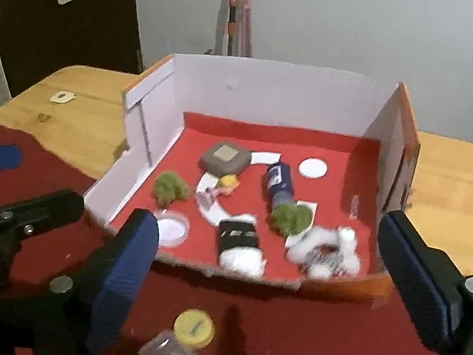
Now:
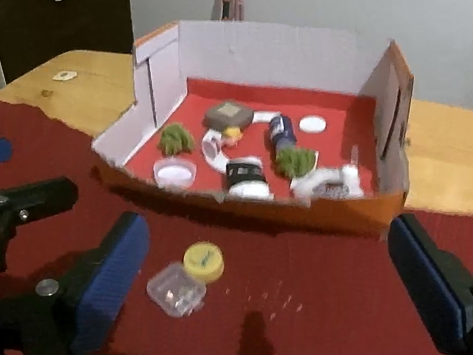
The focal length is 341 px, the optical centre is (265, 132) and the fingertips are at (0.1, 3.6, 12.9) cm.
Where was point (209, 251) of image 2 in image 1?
[199, 320]
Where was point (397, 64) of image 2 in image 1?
[404, 115]
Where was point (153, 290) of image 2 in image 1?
out of view
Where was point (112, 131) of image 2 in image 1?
[104, 182]
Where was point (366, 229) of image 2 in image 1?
[360, 297]
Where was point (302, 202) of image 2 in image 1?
[293, 281]
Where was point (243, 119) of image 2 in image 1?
[240, 163]
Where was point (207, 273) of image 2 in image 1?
[197, 341]
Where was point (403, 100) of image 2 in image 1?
[407, 163]
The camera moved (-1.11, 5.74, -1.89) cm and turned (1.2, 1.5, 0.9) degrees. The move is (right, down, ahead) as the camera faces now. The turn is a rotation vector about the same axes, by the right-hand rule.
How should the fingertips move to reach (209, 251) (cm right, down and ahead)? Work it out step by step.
Same point in image 1: (199, 320)
Lens distortion: too large to triangulate
Depth ~ 23.7 cm
Right of the camera ~ -4.2 cm
Down from the camera ~ 8.8 cm
From the fingertips = (right, down, depth) - fingertips = (-4.2, 8.8, 23.7) - (0.1, 3.6, 12.9) = (-4.3, 5.2, 10.8) cm
Is that point where the fingertips would close? no
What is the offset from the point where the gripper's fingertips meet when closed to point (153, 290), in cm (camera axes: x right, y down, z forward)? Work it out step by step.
Same point in image 1: out of view, so can't triangulate
Depth ~ 20.5 cm
Right of the camera ~ -7.7 cm
Down from the camera ~ 10.8 cm
From the fingertips = (right, down, depth) - fingertips = (-7.7, 10.8, 20.5) - (0.1, 3.6, 12.9) = (-7.8, 7.2, 7.6) cm
Is that point where the fingertips would close? no
